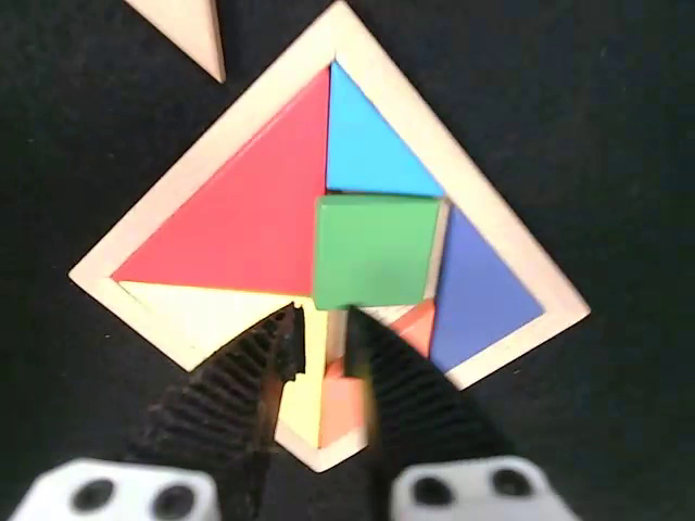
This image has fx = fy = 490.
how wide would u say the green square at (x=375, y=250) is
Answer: Probably around 4.1 cm.
